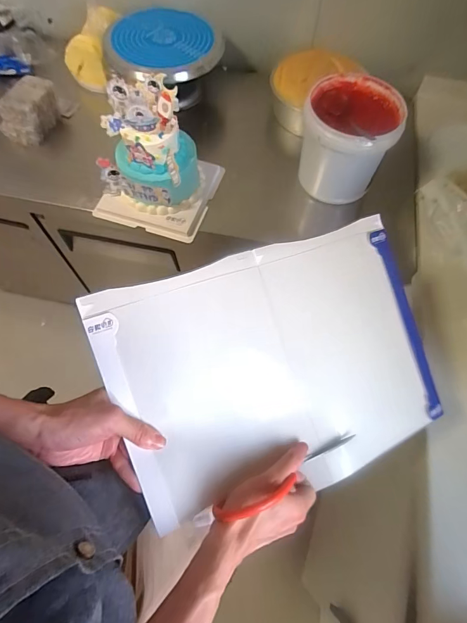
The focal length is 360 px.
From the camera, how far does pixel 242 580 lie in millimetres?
1369

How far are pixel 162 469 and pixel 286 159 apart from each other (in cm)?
88.5

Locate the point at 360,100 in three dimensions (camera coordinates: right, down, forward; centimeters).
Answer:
(27.9, -46.1, 77.6)

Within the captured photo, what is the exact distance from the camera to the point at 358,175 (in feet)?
2.530

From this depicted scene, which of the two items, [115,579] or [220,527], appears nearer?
[115,579]

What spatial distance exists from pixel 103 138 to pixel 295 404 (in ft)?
2.902

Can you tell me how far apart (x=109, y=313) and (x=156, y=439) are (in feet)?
0.478

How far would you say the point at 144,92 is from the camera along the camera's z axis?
2.212ft

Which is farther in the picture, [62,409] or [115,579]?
[62,409]

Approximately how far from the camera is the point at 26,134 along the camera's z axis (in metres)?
0.895

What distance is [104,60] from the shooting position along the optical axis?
0.937m

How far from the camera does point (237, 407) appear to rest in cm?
46.8

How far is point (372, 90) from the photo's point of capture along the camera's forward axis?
763 mm

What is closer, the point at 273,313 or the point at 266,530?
the point at 266,530

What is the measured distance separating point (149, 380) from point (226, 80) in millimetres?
1011

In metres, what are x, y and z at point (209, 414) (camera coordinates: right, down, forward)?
(-0.029, 0.129, 0.453)

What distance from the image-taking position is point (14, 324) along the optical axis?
1589 millimetres

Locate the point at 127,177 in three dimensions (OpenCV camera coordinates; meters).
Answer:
(-0.215, -0.275, 0.752)

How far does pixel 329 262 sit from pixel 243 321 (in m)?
0.151

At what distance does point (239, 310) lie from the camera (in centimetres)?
46.9

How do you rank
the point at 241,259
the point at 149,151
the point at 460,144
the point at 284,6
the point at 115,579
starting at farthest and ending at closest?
the point at 284,6, the point at 460,144, the point at 149,151, the point at 241,259, the point at 115,579

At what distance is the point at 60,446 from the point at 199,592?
0.185 m

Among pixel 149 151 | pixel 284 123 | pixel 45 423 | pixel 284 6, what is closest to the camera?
pixel 45 423
